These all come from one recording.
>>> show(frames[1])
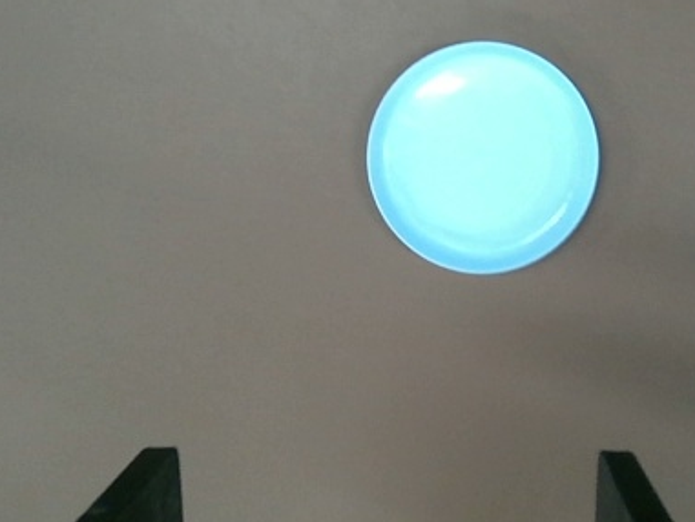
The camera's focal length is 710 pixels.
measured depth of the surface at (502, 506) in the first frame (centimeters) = 63
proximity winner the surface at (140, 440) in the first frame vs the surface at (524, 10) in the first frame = surface at (524, 10) in the first frame
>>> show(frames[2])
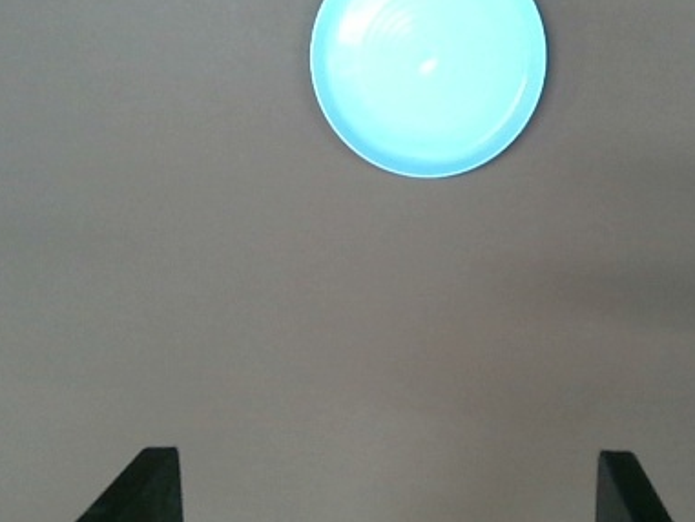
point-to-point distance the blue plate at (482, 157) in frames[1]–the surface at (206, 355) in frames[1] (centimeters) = 30
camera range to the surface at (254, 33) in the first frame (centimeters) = 60
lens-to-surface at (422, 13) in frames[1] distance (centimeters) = 57
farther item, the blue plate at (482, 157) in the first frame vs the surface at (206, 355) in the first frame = surface at (206, 355) in the first frame
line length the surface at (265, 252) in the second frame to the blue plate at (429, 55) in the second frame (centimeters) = 22
